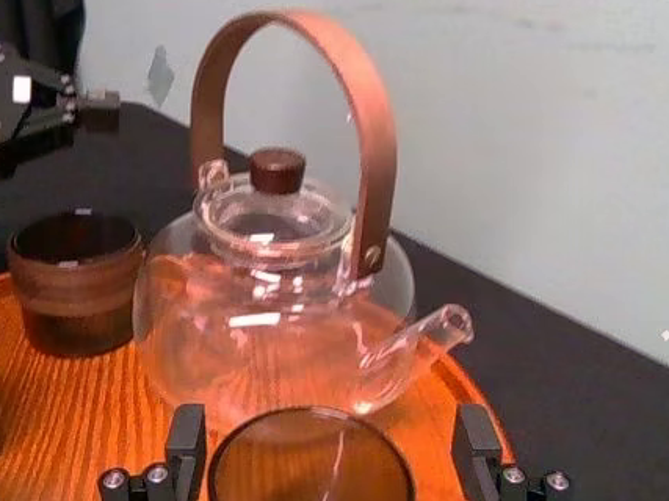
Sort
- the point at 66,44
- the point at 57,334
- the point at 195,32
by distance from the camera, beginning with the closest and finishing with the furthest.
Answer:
the point at 57,334
the point at 195,32
the point at 66,44

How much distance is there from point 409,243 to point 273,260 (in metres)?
0.254

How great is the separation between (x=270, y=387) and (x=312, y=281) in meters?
0.051

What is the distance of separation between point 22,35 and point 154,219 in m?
0.580

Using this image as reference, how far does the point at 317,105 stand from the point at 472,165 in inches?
7.12

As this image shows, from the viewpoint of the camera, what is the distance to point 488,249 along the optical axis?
475 millimetres

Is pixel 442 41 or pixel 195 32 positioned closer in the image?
pixel 442 41

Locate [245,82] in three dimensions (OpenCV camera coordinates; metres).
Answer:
(-0.096, -0.181, 0.657)

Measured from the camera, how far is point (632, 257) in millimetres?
395

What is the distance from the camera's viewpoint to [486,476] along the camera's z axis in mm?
158

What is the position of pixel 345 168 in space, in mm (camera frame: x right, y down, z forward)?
(10, -77, 574)

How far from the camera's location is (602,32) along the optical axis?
1.222ft

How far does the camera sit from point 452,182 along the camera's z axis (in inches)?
19.09

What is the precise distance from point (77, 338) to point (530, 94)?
323mm

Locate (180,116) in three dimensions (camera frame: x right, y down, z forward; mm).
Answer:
(-197, -172, 781)

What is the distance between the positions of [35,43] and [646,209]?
34.22 inches

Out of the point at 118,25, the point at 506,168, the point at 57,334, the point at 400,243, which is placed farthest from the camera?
the point at 118,25

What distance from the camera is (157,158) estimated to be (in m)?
0.640

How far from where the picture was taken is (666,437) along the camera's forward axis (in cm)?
32.6

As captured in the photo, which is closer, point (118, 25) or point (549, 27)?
point (549, 27)

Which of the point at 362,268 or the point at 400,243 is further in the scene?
the point at 400,243

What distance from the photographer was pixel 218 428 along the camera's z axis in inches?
11.27

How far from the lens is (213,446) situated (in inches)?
11.27
